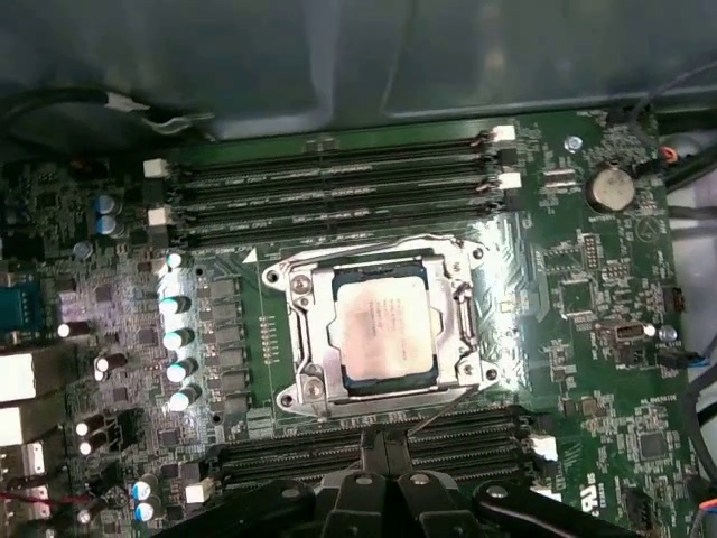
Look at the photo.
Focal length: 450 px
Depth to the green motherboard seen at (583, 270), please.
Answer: Approx. 0.211 meters.
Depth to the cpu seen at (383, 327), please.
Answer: Approx. 0.197 meters.
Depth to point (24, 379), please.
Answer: Approx. 0.167 meters.
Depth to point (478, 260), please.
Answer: Approx. 0.207 meters.
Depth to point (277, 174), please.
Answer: Approx. 0.203 meters.
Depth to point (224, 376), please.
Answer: Approx. 0.194 meters.
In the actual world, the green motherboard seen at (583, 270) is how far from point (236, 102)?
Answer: Approx. 0.172 meters.
